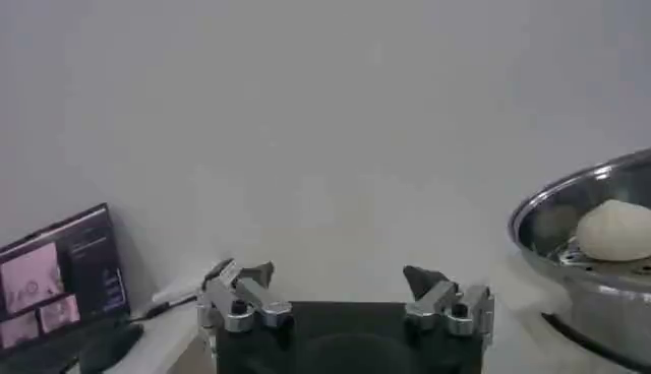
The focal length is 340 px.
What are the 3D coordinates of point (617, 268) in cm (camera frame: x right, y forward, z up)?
(29.2, 33.0, -8.1)

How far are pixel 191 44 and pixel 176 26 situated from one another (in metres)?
0.048

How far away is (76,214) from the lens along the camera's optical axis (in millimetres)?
786

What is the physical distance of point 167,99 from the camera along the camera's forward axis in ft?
2.350

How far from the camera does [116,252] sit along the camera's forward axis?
745 mm

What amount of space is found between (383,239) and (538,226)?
0.328 m

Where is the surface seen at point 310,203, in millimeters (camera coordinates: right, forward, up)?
(-26, 701, -34)

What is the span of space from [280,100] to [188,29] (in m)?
0.240

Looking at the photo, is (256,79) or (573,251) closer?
(573,251)

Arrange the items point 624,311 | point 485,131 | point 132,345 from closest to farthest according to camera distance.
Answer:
point 624,311 → point 132,345 → point 485,131

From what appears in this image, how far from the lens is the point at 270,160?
2.295ft

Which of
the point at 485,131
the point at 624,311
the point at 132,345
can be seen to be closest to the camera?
the point at 624,311

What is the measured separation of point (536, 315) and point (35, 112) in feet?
3.368

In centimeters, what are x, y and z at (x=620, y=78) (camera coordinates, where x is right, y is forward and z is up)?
(49.5, 55.4, 18.1)

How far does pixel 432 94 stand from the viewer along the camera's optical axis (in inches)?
24.33

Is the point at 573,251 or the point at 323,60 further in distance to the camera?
the point at 323,60

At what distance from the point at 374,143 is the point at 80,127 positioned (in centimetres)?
66.4

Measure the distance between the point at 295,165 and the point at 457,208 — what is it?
1.089 ft

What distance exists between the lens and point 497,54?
22.91 inches

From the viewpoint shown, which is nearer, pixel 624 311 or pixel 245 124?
pixel 624 311

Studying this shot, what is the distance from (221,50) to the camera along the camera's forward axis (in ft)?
2.227

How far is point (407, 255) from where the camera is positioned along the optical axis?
2.248ft

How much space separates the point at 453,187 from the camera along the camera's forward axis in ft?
2.113
